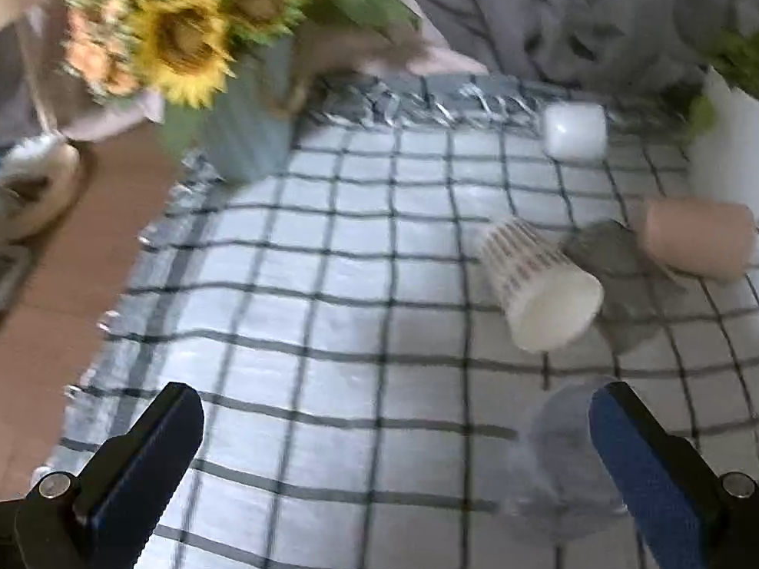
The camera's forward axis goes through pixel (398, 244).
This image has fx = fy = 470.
[request] Please provide the camera-relative position of the white patterned cup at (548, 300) as an (x, y, z) triple in meters, using the convention x right, y down, z forward.
[reply] 0.104, 0.034, 0.310
